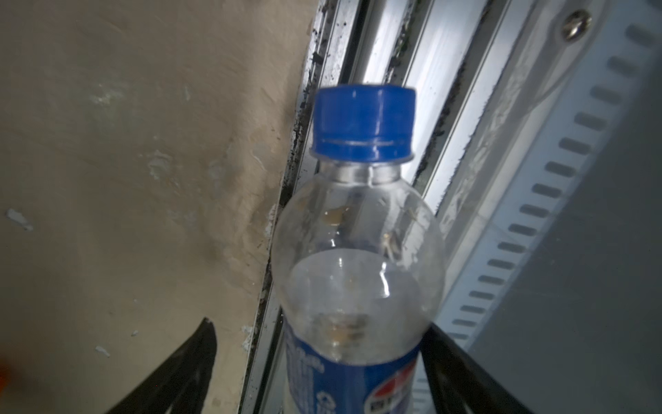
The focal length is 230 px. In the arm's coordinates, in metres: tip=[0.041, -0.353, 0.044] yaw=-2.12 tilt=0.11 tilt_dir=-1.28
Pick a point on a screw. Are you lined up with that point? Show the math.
Screw: pixel (578, 22)
Spot straight below the gripper: (316, 334)
Error right in the picture ≈ 0.107 m
Error up in the picture ≈ 0.109 m
Picture right, in the arm's axes = (cos(yaw), sin(yaw)) = (cos(-2.12), sin(-2.12)) = (-0.522, -0.853)
Picture up, in the arm's axes = (-sin(yaw), cos(yaw)) = (0.853, -0.522)
Move = error right * picture right + error up * picture up = 0.107 * (-0.522, -0.853) + 0.109 * (0.853, -0.522) = (0.037, -0.148) m
Goal = tip + move = (0.041, -0.353) + (0.037, -0.148) = (0.078, -0.501) m
Distance to move = sqrt(0.037^2 + (-0.148)^2) = 0.153 m
Lined up (within 0.02 m)? 0.153 >= 0.02, so no
